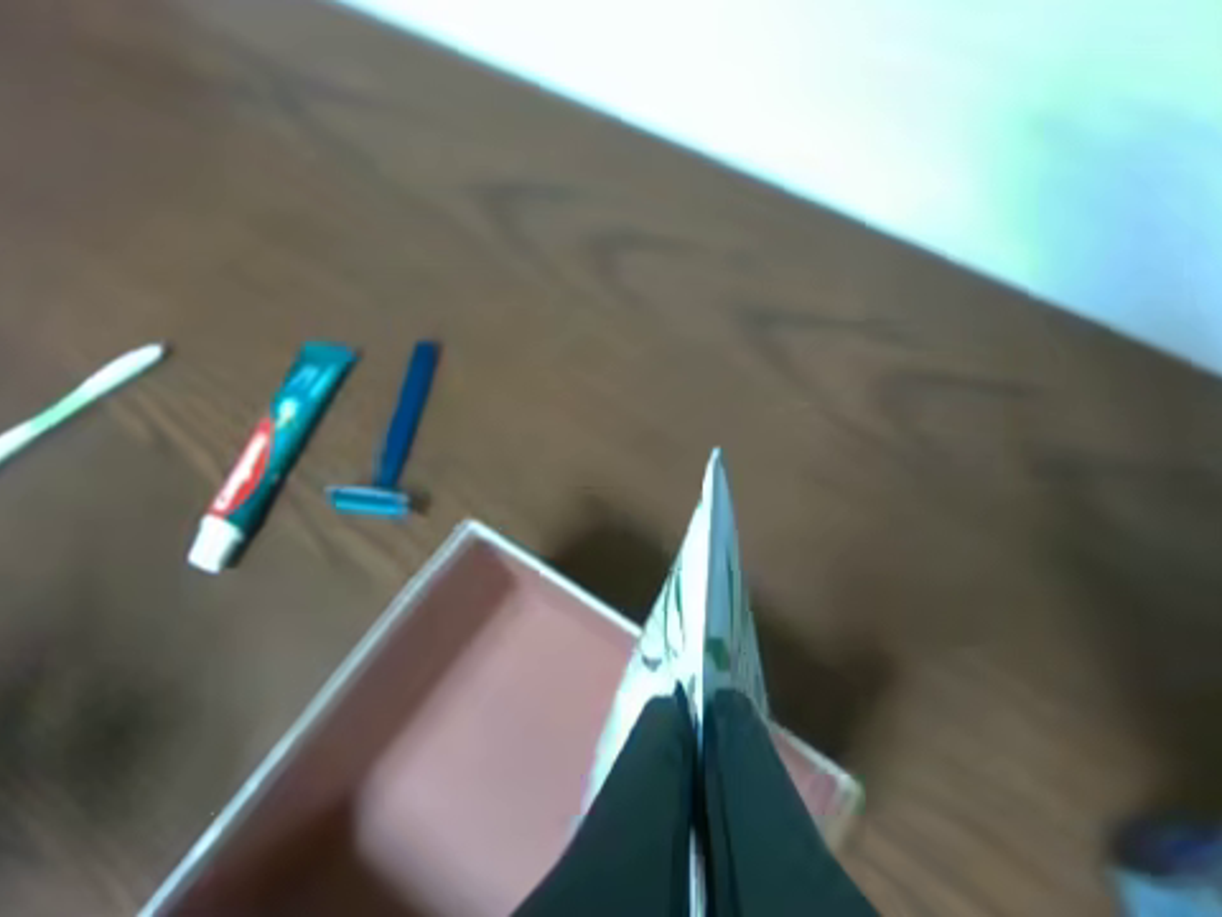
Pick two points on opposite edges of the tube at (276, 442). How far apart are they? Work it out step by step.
Physical size ≈ 14.6 cm
Edge pixels: (203, 568), (334, 344)
Apparent size = sqrt((334 - 203)^2 + (568 - 344)^2) = 259 px
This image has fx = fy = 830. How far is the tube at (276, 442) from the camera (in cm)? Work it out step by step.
Depth = focal length * physical size / apparent size = 830 * 14.6 / 259 = 46.8 cm
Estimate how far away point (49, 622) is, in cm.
43.3
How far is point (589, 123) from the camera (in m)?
0.57
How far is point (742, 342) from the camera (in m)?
0.49
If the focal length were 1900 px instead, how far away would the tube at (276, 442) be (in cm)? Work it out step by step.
Depth = focal length * physical size / apparent size = 1900 * 14.6 / 259 = 107.1 cm
